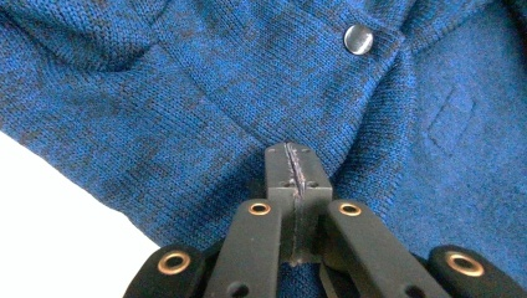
Prompt: gripper aperture needed for the small metal snap at pixel (359, 34)? [mm]
Response: The small metal snap at pixel (359, 34): about 13 mm.

Prompt: How far back from the lens is the garment at pixel (154, 88)? [mm]
Response: Roughly 109 mm from the viewpoint.

